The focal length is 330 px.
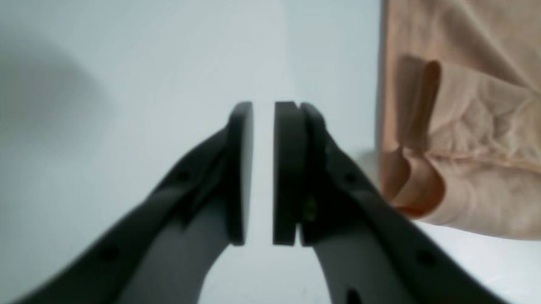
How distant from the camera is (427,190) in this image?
189 mm

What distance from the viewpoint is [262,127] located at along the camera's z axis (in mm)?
180

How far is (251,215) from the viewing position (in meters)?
0.176

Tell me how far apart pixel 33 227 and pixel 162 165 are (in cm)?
6.8

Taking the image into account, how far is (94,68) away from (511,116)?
0.815 ft

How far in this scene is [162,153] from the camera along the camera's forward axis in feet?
0.561

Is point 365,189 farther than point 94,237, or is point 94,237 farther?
point 94,237

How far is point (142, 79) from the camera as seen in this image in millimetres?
172

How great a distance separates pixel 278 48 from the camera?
184 millimetres

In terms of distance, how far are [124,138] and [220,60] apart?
0.065 metres

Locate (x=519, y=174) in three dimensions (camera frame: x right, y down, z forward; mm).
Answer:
(158, 14, 209)

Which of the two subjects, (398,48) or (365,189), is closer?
(365,189)

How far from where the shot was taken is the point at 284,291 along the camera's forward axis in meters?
0.176

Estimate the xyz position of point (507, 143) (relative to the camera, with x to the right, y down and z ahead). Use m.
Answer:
(0.149, -0.006, 0.208)

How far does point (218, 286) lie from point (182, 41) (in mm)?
130

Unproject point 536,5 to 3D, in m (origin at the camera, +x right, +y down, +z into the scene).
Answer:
(0.178, -0.098, 0.220)

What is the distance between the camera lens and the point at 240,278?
173 mm

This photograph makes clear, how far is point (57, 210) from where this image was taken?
163mm

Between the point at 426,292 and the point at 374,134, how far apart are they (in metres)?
0.142

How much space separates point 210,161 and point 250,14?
12.2 centimetres
